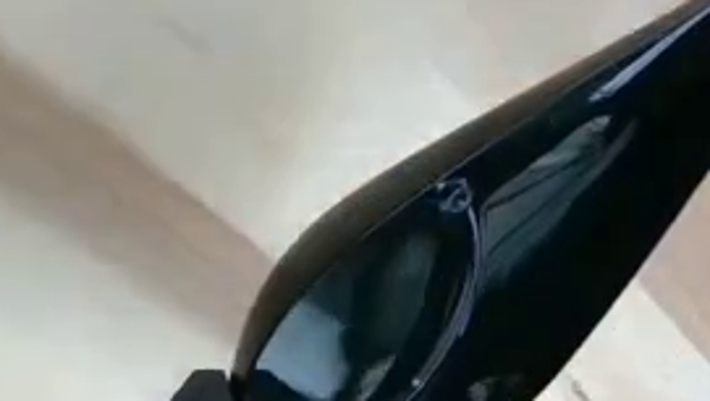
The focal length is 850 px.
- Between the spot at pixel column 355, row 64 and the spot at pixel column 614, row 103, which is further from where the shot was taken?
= spot at pixel column 355, row 64
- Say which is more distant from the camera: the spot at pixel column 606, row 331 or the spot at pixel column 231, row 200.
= spot at pixel column 606, row 331
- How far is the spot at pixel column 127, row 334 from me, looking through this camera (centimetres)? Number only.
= 15.6
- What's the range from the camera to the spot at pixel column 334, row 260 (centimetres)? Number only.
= 10.7
